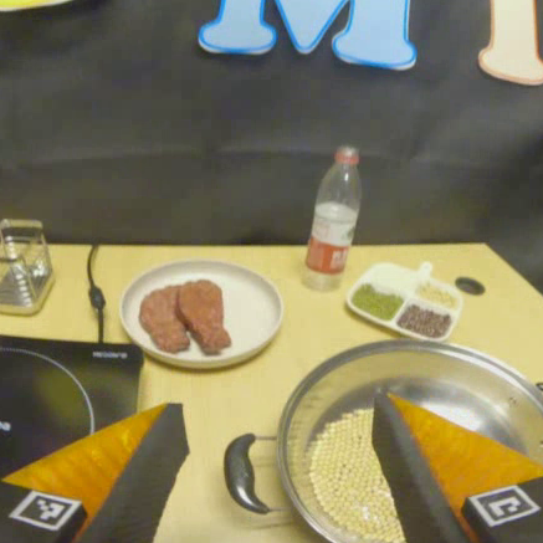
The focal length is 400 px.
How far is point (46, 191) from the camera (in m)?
0.575
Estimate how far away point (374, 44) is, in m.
0.545
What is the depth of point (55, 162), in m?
0.553
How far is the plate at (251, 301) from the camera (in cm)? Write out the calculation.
Physical span ≈ 21.4 cm
Edge pixels: (121, 314), (282, 314)
Span in pixels = 282 - 121 = 161 px
Depth = focal length · physical span / span in pixels = 400 · 21.4 / 161 = 53.2 cm
